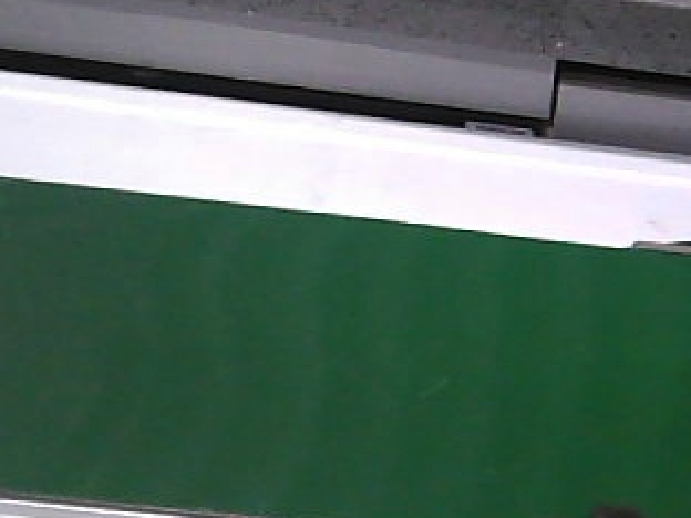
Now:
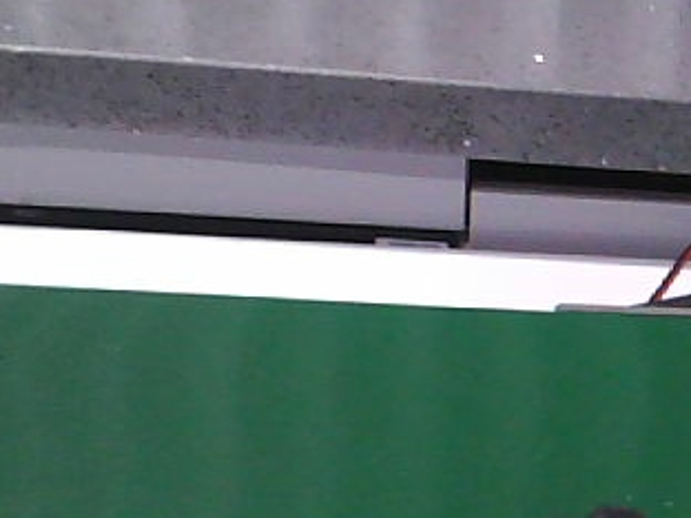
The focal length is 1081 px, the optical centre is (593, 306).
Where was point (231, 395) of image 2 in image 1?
[349, 312]
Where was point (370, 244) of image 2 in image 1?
[460, 128]
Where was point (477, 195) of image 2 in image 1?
[564, 89]
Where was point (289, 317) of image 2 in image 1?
[396, 235]
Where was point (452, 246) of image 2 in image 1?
[537, 134]
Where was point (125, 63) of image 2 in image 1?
out of view
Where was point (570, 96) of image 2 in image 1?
[661, 6]
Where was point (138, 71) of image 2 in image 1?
out of view
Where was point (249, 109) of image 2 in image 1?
out of view
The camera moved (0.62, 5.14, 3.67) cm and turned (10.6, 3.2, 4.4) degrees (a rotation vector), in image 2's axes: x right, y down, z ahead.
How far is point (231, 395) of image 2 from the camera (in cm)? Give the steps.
In image 1: (349, 312)
Lens distortion: small
Without the rotation = (349, 312) rotated by (-10.6, -3.2, -4.4) degrees = (288, 538)
Disparity in y = 538 - 395 = 143 px
Pixels from centre = 538 - 306 = 232 px
Depth = (focal length * move down - pixels from centre * move ahead) / disparity = (1081 * 5.14 - 232 * 3.67) / 143 = (5556.34 - 851.44) / 143 = 4704.9 / 143 = 32.9 cm
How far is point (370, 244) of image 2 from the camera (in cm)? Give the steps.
In image 1: (460, 128)
Lens distortion: small
Without the rotation = (460, 128) rotated by (-10.6, -3.2, -4.4) degrees = (395, 342)
Disparity in y = 342 - 244 = 98 px
Pixels from centre = 342 - 306 = 36 px
Depth = (focal length * move down - pixels from centre * move ahead) / disparity = (1081 * 5.14 - 36 * 3.67) / 98 = (5556.34 - 132.12) / 98 = 5424.22 / 98 = 55.3 cm
